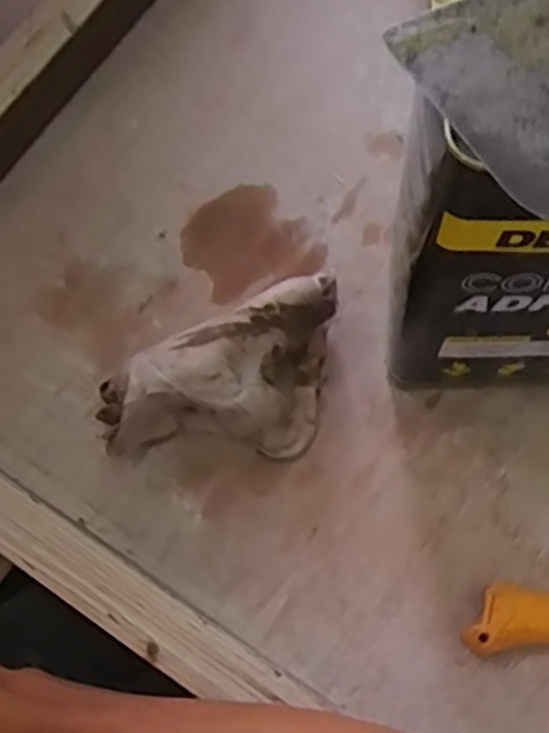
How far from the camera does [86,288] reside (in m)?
0.52

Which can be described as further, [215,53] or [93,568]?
[215,53]

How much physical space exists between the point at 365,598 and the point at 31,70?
41.0cm

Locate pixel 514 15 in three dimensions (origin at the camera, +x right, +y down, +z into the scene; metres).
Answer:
(0.083, -0.120, 0.273)

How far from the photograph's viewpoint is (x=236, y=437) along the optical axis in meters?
0.47

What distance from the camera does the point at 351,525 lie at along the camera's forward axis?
45.9cm

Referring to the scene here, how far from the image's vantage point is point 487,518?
0.45 metres

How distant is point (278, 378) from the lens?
47.7cm

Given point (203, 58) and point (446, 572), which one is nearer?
point (446, 572)

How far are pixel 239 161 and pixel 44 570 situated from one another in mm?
300

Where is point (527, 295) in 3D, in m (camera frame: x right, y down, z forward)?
(0.115, -0.032, 0.348)

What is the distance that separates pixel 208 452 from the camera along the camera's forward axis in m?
0.47

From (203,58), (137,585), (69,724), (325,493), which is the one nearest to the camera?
(69,724)

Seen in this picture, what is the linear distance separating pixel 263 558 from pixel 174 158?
28.4cm

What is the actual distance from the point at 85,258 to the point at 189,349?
5.11 inches

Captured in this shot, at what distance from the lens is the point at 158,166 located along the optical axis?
0.55m

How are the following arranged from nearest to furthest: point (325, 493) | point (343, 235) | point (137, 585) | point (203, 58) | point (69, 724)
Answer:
point (69, 724)
point (137, 585)
point (325, 493)
point (343, 235)
point (203, 58)

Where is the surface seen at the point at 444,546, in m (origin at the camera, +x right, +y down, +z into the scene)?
(0.102, 0.108, 0.451)

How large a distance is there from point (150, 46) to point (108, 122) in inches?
2.94

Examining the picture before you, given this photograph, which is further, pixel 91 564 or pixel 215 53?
pixel 215 53

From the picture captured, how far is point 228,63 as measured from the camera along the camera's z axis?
580 millimetres

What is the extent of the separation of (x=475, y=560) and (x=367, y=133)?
297 millimetres

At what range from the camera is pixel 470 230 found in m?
0.30
